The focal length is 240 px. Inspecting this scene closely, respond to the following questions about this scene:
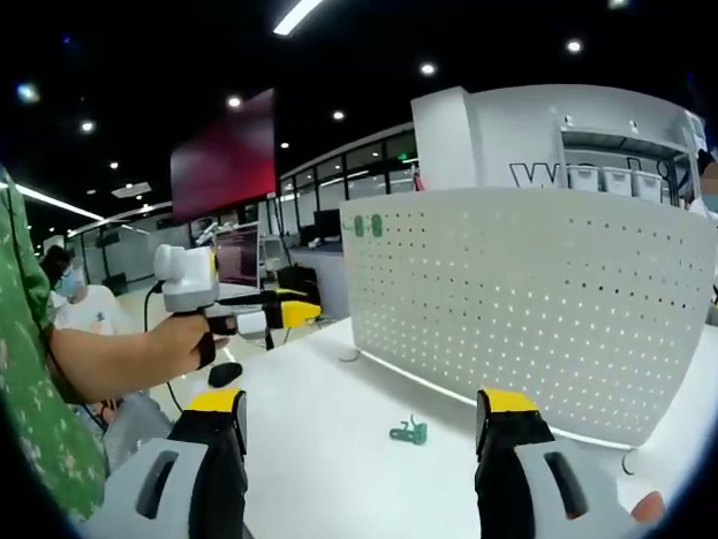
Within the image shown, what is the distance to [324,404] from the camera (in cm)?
41.6

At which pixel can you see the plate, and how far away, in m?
[530, 306], 0.269 m

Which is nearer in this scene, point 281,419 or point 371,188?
point 281,419

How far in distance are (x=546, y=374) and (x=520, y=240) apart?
8.03 inches

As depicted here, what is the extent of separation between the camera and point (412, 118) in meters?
3.207

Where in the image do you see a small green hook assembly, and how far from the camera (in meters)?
(409, 431), 0.317 meters

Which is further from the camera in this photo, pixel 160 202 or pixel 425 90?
pixel 160 202

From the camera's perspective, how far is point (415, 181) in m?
2.614

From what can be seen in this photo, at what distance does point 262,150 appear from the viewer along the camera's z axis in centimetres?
59.6

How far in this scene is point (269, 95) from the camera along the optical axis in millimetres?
549

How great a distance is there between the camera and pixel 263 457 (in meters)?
0.281

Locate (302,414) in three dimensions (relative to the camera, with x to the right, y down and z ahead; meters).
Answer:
(-0.108, 0.271, 0.391)

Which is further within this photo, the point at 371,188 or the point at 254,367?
the point at 371,188

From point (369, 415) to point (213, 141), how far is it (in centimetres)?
93.0

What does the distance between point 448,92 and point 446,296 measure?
9.271 ft

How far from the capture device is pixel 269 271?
458.1cm

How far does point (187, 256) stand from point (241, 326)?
0.315 ft

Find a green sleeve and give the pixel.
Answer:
(23, 376)

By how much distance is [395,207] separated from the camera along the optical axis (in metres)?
0.414

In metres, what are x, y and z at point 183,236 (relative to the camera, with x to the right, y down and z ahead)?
(-3.922, -0.783, 4.399)
